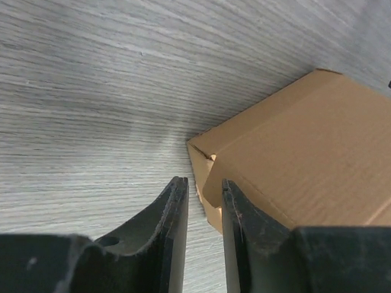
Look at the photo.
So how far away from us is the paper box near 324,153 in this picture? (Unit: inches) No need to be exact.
The paper box near 324,153 sits about 7 in away.
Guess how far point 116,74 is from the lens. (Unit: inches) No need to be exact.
Estimated at 6 in.
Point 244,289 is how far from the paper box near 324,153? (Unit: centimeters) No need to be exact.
About 12 cm, straight-line.
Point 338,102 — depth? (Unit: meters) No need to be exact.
About 0.20 m from the camera.
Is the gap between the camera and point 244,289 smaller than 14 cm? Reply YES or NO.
YES.
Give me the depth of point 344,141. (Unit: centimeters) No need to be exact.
Point 344,141 sits about 17 cm away.
